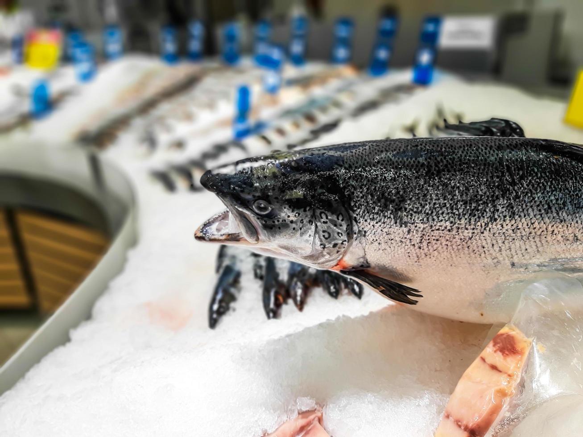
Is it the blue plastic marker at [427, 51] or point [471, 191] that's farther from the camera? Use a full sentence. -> In terms of distance to the camera, between the blue plastic marker at [427, 51] and point [471, 191] the larger belongs to the blue plastic marker at [427, 51].
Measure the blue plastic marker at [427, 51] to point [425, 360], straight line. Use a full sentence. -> The real-world distance between the blue plastic marker at [427, 51] and point [425, 360] is approximately 83.4 centimeters.
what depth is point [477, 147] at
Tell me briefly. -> Measured from the camera, point [477, 147] is 46.6 centimeters away.
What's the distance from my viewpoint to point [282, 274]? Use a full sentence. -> The estimated depth of point [282, 274] from the camera is 65.6 centimeters.
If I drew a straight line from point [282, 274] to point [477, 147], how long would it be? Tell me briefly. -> The distance from point [282, 274] to point [477, 147] is 27.3 centimeters.
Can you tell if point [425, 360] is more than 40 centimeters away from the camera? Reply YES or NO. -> YES
